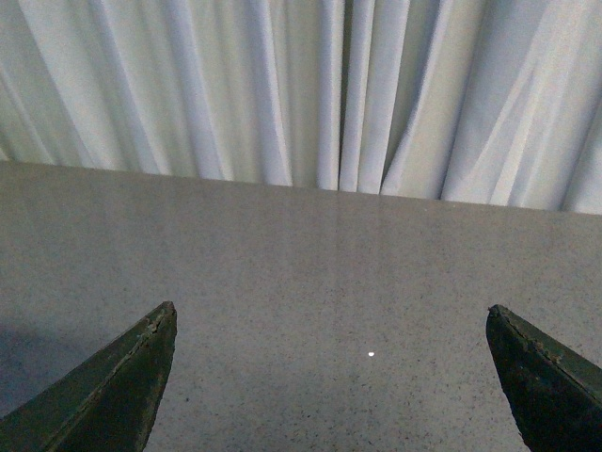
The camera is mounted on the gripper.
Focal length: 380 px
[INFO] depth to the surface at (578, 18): 440 millimeters
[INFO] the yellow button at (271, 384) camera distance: not in view
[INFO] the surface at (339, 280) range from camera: 466 millimeters
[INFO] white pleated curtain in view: true
